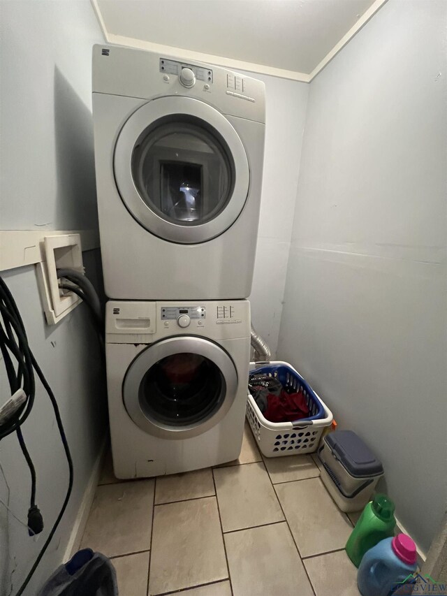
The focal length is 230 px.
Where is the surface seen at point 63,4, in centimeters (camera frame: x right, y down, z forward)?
(-48, -88, 69)

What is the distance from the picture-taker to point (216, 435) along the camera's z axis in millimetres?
968

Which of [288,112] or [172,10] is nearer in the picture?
[172,10]

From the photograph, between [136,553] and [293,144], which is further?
[293,144]

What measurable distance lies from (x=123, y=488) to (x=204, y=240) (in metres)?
1.07

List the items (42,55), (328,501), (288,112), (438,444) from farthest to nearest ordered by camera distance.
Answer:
(288,112), (328,501), (438,444), (42,55)

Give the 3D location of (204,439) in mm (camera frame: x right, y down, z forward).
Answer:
(-77, 585, 958)

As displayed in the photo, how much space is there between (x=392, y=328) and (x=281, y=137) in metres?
1.27

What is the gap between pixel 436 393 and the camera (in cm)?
72

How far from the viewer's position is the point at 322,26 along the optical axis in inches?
41.5

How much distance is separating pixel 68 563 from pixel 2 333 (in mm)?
696

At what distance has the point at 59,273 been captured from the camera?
67 centimetres

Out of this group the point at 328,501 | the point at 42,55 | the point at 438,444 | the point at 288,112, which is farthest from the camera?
the point at 288,112

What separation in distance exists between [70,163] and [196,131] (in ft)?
1.41

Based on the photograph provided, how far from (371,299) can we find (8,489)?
1214 mm

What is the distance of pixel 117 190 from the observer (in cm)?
70

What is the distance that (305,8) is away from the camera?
3.17 feet

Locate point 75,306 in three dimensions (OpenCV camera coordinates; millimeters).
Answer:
(-499, 28, 780)

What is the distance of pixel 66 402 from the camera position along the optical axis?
0.73 meters

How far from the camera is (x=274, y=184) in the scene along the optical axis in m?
1.49

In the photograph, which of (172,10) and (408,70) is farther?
(172,10)

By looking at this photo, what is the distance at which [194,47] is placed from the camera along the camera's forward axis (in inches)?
47.2

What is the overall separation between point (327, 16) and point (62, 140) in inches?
48.8
